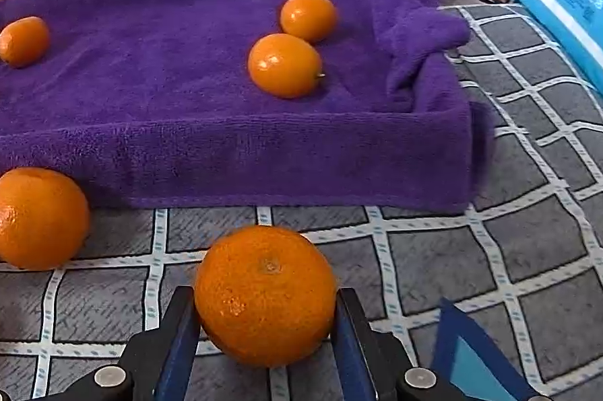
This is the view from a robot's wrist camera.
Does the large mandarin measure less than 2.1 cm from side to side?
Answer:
No
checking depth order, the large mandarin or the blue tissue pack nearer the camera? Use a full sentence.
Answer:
In this photo, of the large mandarin and the blue tissue pack, the one closer to the camera is the large mandarin.
